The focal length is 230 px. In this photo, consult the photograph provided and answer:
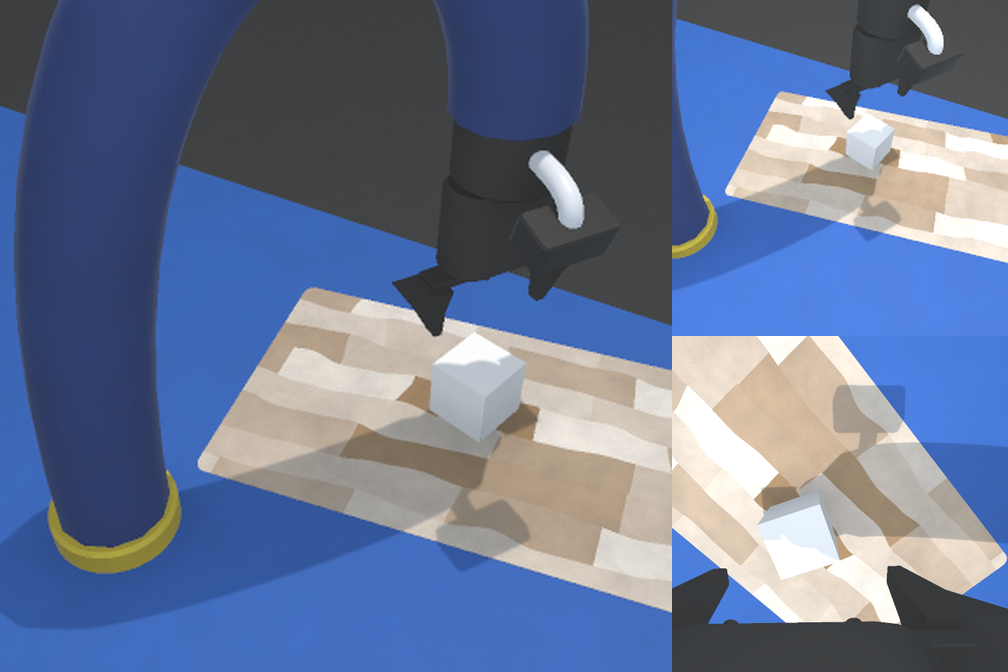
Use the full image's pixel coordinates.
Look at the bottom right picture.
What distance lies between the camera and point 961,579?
0.26 m

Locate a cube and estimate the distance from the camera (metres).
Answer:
(799,535), 0.174 metres

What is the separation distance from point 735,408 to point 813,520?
0.390ft

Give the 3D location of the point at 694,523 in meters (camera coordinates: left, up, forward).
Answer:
(0.142, -0.020, 0.215)

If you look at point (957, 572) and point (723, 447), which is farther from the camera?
point (957, 572)

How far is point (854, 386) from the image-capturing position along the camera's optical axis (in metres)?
0.20

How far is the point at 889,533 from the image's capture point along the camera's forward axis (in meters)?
0.24

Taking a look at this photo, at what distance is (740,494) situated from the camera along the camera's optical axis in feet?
0.69

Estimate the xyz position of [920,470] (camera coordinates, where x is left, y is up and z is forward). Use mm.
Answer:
(-75, 31, 221)

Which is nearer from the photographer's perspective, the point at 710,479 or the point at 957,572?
the point at 710,479

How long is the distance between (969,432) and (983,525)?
3.75 inches

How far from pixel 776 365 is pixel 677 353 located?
7.9 centimetres

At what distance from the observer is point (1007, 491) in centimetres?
23.6

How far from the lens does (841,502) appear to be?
0.730ft

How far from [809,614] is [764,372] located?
243mm

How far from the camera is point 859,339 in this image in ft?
0.62

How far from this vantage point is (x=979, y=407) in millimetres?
212
